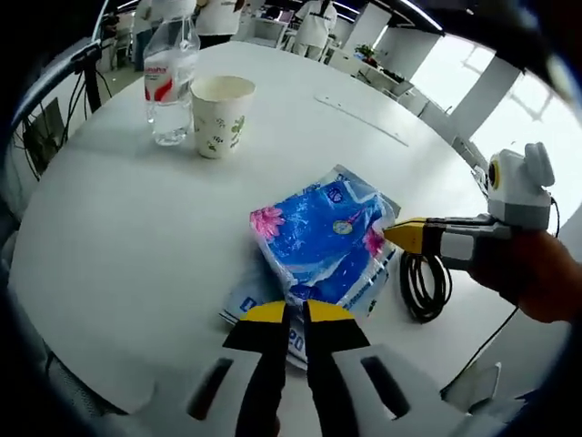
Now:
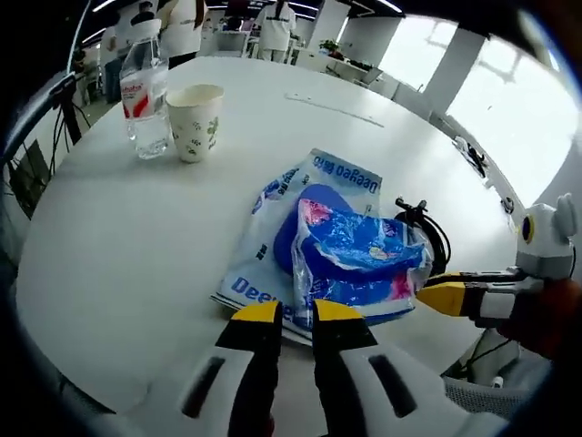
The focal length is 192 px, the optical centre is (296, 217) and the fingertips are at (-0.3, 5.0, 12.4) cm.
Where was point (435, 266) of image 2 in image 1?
[433, 305]
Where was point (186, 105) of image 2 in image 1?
[212, 99]
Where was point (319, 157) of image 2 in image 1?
[342, 175]
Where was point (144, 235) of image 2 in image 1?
[152, 230]
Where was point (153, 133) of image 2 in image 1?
[173, 120]
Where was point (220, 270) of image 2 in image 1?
[227, 283]
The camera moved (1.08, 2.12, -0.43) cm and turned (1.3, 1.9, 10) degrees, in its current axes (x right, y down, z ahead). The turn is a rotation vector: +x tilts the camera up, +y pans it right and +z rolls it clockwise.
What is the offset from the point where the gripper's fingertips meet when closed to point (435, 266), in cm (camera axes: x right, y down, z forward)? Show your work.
Same point in image 1: (433, 305)
Lens distortion: too large to triangulate
Depth ≈ 20.1 cm
Right of the camera ≈ 18.4 cm
Down from the camera ≈ 6.5 cm
Offset = (right, down, depth) − fingertips = (18.4, 6.5, 20.1) − (-0.3, 5.0, 12.4) = (18.7, 1.5, 7.7) cm
Would closing now pinch that exact spot? no
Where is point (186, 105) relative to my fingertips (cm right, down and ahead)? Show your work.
Same point in image 1: (212, 99)
Lens distortion: too large to triangulate
Depth ≈ 17.1 cm
Right of the camera ≈ -13.0 cm
Down from the camera ≈ -13.2 cm
Offset = (right, down, depth) − fingertips = (-13.0, -13.2, 17.1) − (-0.3, 5.0, 12.4) = (-12.7, -18.2, 4.7) cm
Would closing now pinch that exact spot? no
